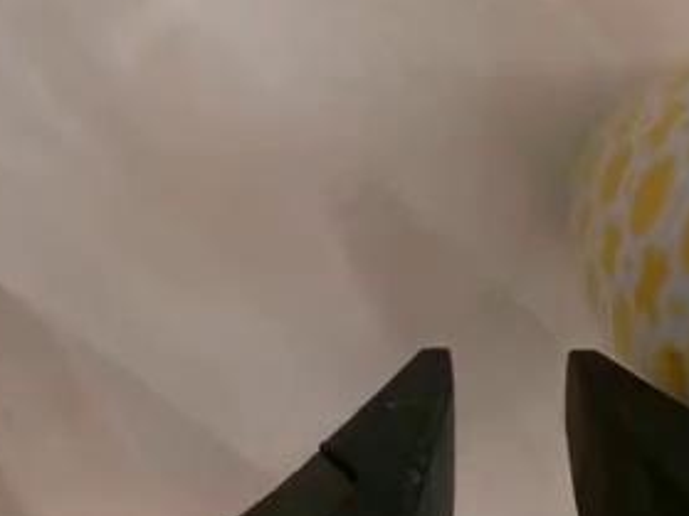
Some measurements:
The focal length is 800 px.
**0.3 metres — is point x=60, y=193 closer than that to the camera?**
yes

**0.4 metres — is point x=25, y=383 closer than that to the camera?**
yes

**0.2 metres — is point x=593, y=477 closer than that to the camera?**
yes

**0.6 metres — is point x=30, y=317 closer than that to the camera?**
yes

